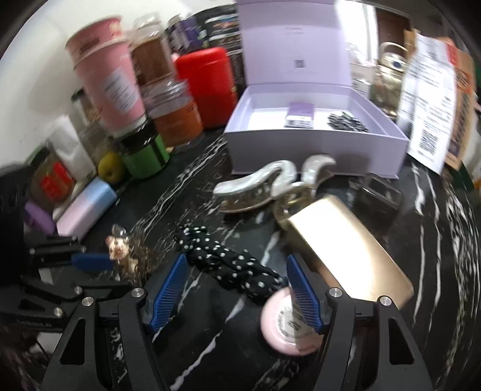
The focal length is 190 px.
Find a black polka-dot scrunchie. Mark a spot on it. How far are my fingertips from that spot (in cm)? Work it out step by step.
Where the fingertips would meet: pixel (238, 256), depth ≈ 12.9 cm
Black polka-dot scrunchie: pixel (228, 262), depth ≈ 12.7 cm
Ahead = object depth − fingertip depth = 12.7 − 12.9 = -0.2 cm
Right of the fingertips ≈ -0.7 cm
Down from the fingertips ≈ 0.4 cm
Straight-line distance = √(ahead² + right² + down²) = √((-0.2)² + (-0.7)² + 0.4²) = 0.8 cm
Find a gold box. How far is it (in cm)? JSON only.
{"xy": [346, 250], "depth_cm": 10.1}
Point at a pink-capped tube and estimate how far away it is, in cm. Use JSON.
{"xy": [289, 328], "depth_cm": 9.1}
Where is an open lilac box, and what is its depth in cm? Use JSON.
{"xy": [316, 150], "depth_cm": 18.0}
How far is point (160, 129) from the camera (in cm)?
25.4
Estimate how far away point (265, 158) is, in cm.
20.2
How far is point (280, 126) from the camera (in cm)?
28.7
